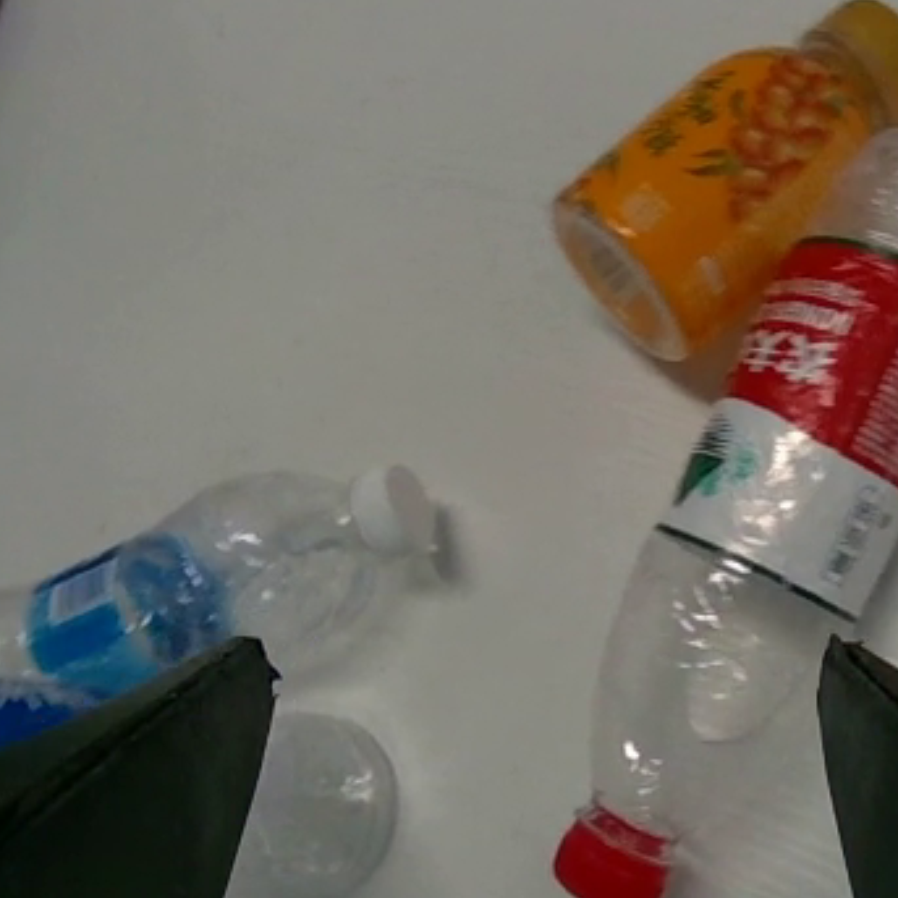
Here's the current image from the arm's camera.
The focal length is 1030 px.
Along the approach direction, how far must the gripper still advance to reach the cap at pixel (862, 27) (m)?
~0.235 m

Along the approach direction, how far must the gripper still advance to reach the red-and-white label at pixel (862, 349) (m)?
~0.125 m

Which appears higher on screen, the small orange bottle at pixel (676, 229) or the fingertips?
the small orange bottle at pixel (676, 229)

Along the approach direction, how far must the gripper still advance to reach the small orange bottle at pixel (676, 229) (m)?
~0.167 m

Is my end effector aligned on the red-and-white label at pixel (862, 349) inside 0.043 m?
no

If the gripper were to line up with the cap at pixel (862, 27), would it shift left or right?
right

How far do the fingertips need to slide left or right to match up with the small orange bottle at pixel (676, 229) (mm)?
30 mm to the right

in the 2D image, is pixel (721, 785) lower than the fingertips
yes

